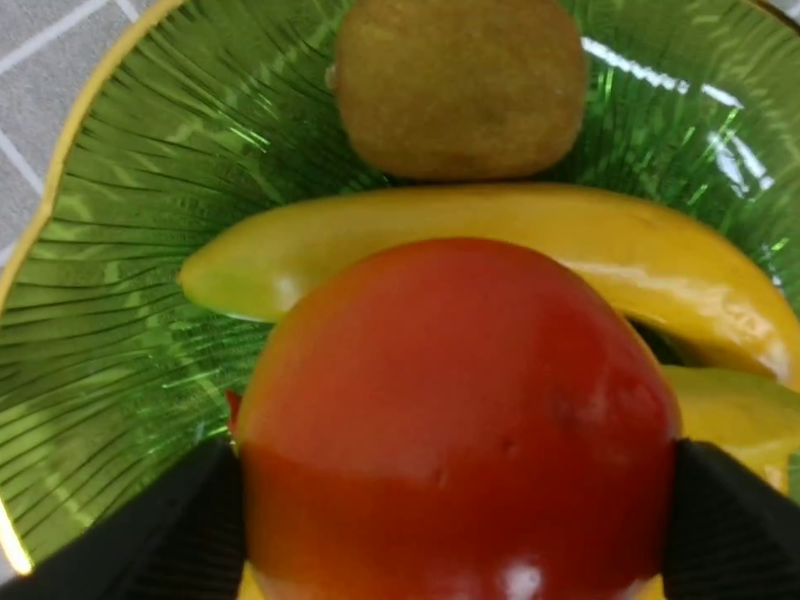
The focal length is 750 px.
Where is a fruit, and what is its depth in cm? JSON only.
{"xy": [457, 417], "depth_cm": 9.5}
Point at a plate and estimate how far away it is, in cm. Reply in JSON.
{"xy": [113, 332], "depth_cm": 19.3}
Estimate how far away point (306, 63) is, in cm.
20.3
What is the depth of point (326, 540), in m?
0.097
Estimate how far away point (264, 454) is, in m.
0.105
